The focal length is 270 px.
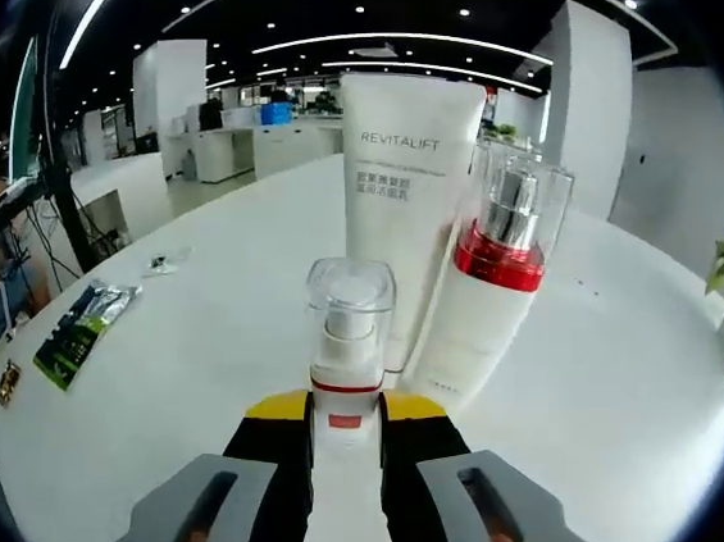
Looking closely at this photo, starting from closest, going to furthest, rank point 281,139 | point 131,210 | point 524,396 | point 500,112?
point 524,396 → point 131,210 → point 281,139 → point 500,112

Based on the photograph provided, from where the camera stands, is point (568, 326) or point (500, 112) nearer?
point (568, 326)

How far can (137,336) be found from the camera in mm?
188

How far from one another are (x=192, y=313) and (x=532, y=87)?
6.50 metres

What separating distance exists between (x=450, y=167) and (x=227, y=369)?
198mm

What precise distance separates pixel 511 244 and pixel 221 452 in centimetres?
19.2

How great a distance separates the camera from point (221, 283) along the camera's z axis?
0.27 meters

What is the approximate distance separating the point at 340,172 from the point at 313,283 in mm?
653

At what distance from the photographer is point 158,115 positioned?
2682 millimetres

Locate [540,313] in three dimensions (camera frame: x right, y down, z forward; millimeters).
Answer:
(201, 47, 255)

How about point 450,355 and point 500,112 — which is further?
point 500,112

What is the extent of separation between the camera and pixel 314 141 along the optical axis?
2345 mm

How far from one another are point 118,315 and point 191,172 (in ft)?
13.26

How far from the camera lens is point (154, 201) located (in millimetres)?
1418

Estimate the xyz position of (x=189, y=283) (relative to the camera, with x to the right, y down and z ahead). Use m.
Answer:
(-0.195, 0.014, 0.262)

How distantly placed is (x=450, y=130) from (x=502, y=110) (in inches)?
223.90

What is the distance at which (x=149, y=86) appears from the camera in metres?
2.42

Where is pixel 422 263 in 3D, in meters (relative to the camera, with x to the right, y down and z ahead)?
(0.026, -0.003, 0.114)

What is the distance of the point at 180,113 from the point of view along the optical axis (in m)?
2.98

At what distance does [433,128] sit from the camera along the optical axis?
9.0cm

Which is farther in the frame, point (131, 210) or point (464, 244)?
point (131, 210)

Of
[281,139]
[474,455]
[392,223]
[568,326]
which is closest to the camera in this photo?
[474,455]

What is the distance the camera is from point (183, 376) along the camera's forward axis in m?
0.17
